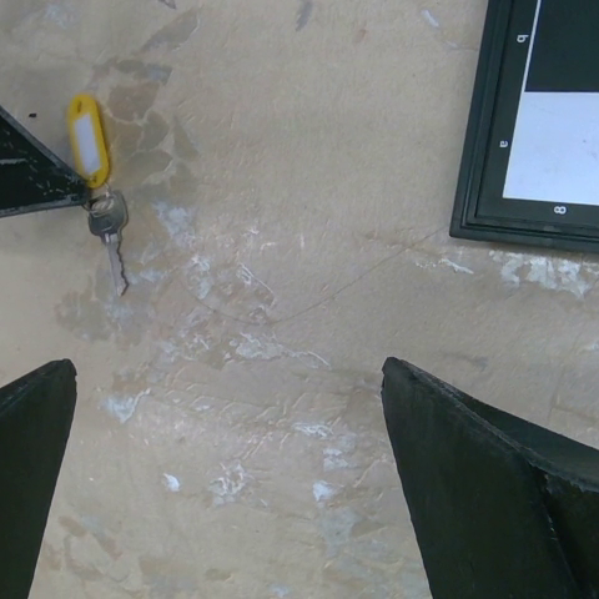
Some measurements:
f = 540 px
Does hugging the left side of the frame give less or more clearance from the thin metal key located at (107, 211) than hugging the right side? less
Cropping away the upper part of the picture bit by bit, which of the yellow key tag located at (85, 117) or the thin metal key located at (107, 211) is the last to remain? the thin metal key
